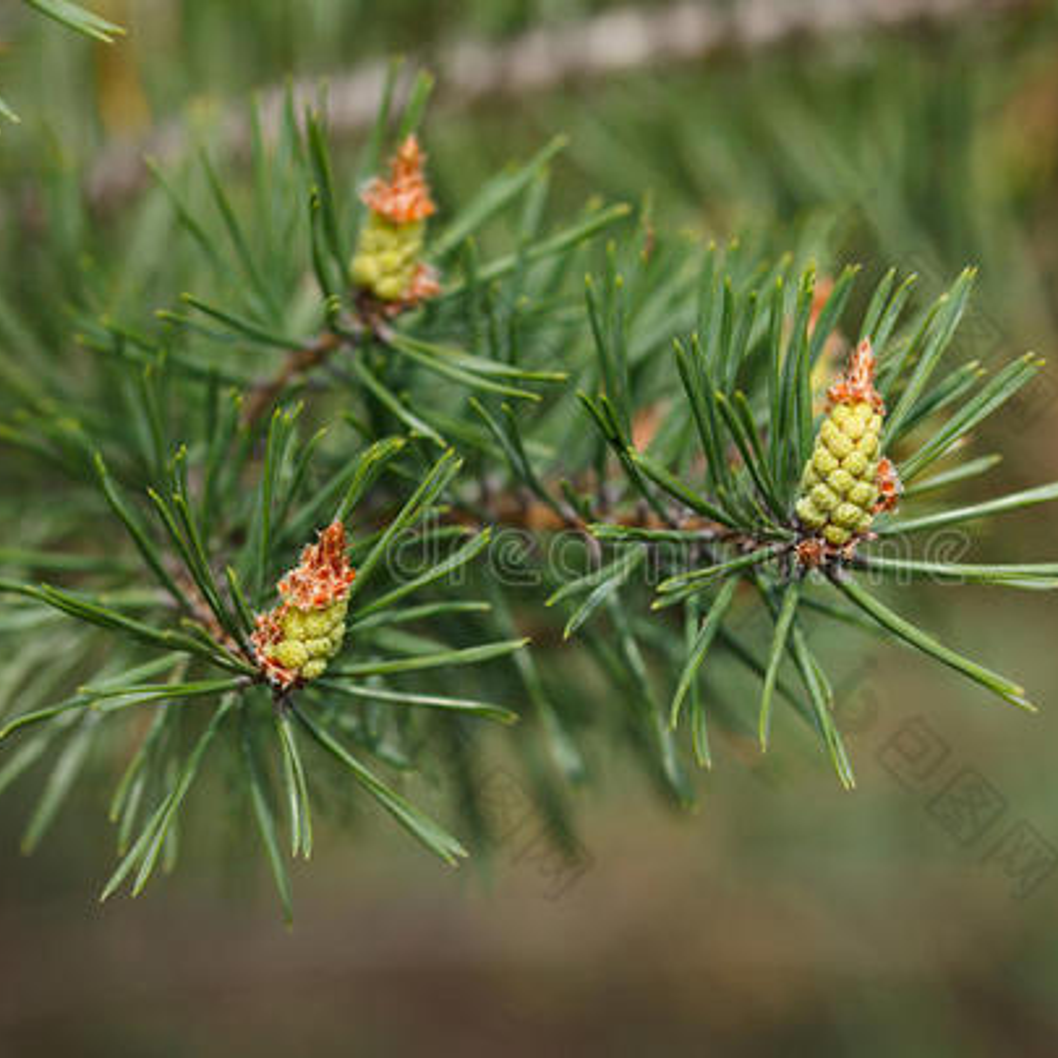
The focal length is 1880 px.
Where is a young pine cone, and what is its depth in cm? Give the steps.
Location: (847, 461)
Edges: (834, 547), (865, 343)
Size in the image = √((865 - 834)² + (547 - 343)²) = 206 px
Physical size ≈ 2.9 cm
Distance from the camera = focal length · physical size / size in the image = 1880 · 2.9 / 206 = 26.5 cm
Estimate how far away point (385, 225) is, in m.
0.297
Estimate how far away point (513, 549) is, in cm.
32.5
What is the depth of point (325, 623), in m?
0.264
